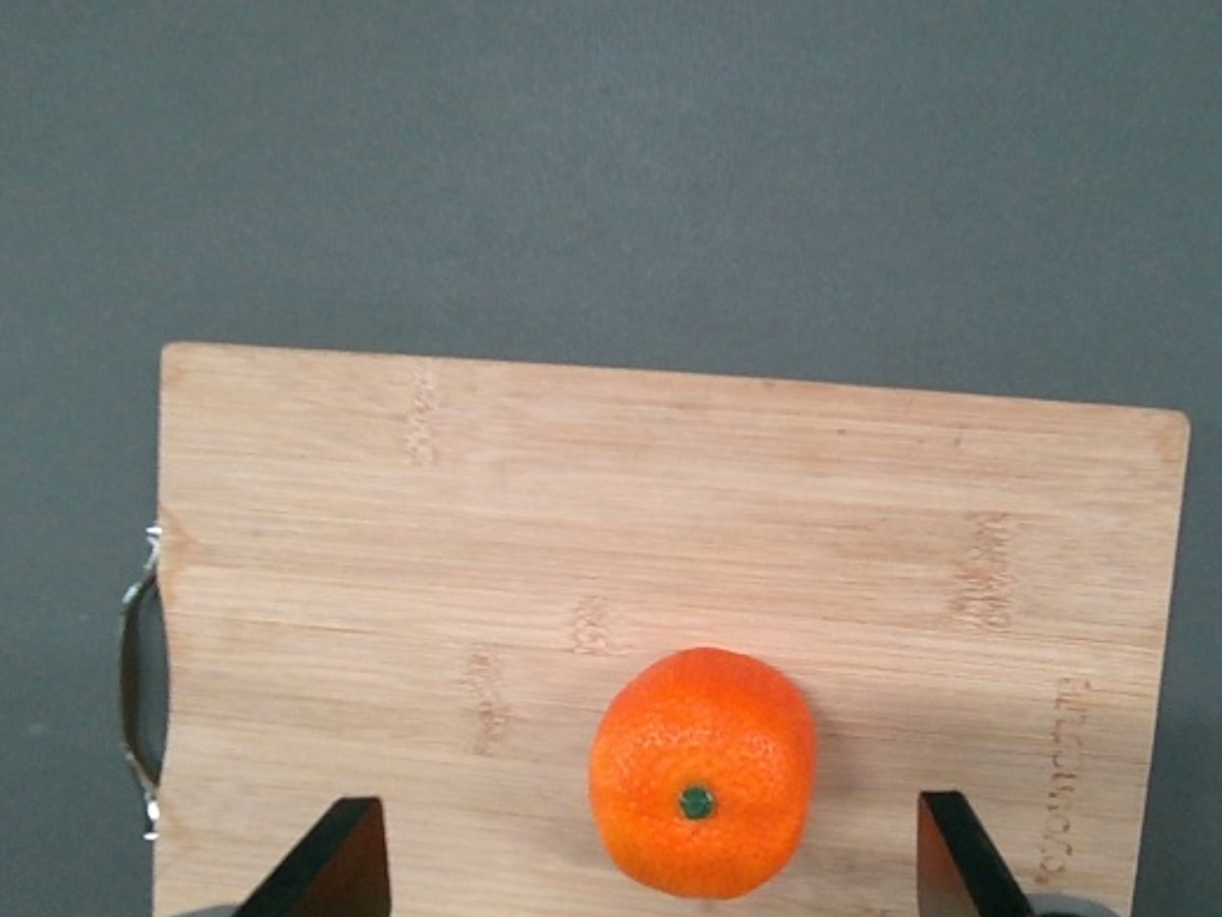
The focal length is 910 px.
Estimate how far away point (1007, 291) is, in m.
0.288
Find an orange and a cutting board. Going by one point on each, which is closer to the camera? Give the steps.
Orange: at (702, 751), depth ≈ 24.1 cm
Cutting board: at (428, 557), depth ≈ 30.1 cm
Depths: 24.1 < 30.1
Answer: orange
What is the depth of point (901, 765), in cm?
29.1
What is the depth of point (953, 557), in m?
0.284
